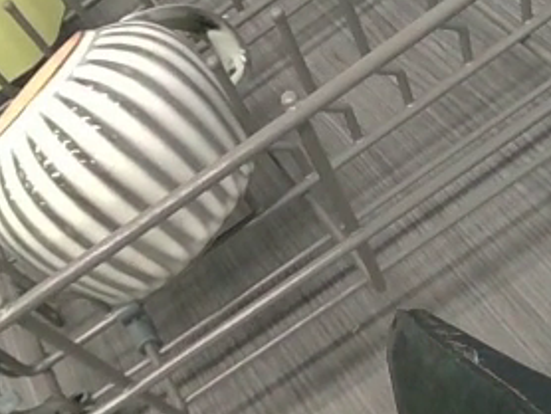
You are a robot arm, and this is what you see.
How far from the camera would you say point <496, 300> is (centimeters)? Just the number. 31.9
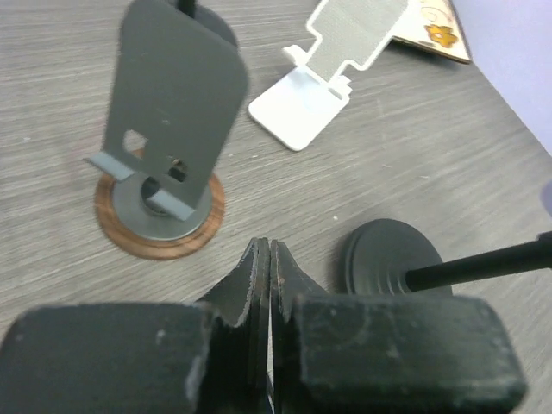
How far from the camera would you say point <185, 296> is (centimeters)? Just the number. 23.2
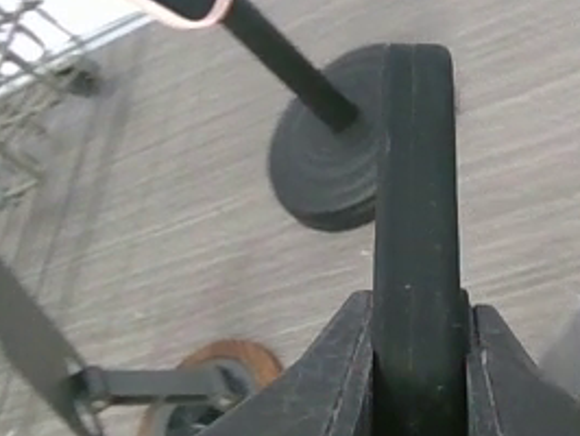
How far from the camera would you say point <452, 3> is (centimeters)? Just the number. 46.9
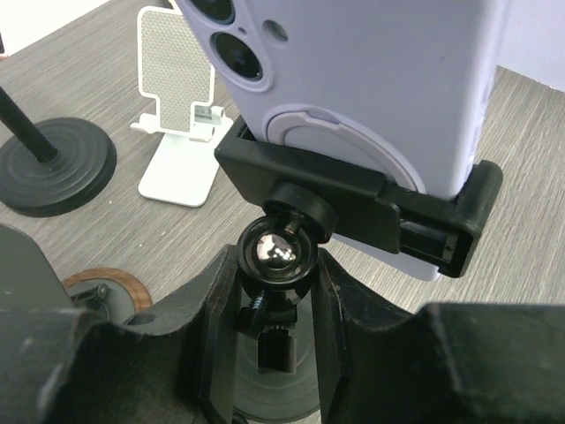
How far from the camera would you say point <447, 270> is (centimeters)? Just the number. 10.5
